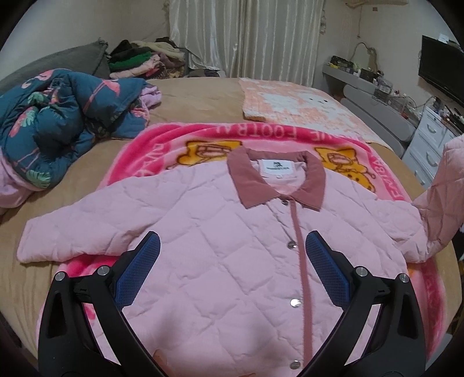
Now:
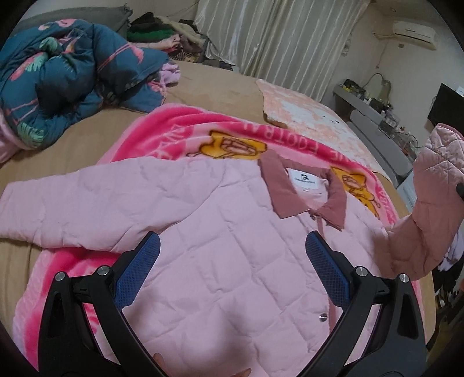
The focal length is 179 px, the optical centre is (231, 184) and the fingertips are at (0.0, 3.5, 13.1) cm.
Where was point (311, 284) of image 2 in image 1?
[280, 268]
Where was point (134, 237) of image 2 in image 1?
[120, 240]
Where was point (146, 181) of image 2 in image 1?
[128, 197]
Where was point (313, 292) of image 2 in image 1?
[282, 277]
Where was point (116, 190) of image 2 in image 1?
[106, 208]
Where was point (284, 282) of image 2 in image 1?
[249, 268]
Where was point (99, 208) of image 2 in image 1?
[95, 224]
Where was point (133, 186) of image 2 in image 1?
[118, 203]
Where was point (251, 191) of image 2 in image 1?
[218, 188]
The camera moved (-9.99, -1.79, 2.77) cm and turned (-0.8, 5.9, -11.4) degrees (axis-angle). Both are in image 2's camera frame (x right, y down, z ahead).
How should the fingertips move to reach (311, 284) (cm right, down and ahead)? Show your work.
In image 1: (280, 268)
Lens distortion: too large to triangulate
Depth: about 22.4 cm
Right of the camera: about 12.2 cm
Down from the camera: about 15.2 cm
From the fingertips = (right, down, depth) - fingertips = (12.2, 15.2, 22.4) - (0.0, 3.5, 13.1) = (12.2, 11.7, 9.3) cm
Between the fingers? no
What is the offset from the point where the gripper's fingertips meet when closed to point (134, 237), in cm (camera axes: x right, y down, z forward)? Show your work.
In image 1: (120, 240)
Lens distortion: too large to triangulate
Depth: about 19.6 cm
Right of the camera: about -12.3 cm
Down from the camera: about 6.7 cm
From the fingertips = (right, down, depth) - fingertips = (-12.3, 6.7, 19.6) - (0.0, 3.5, 13.1) = (-12.3, 3.2, 6.5) cm
Between the fingers? no
